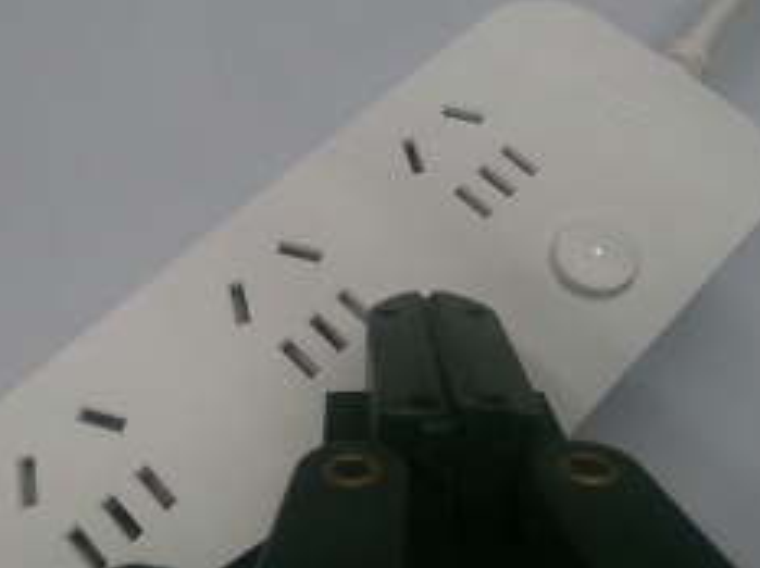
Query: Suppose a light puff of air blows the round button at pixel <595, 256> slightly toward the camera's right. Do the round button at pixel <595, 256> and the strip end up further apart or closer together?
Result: further apart
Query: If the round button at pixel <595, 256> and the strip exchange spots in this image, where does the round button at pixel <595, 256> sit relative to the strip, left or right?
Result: left
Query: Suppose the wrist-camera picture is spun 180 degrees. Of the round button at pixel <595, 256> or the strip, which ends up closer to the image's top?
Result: the strip
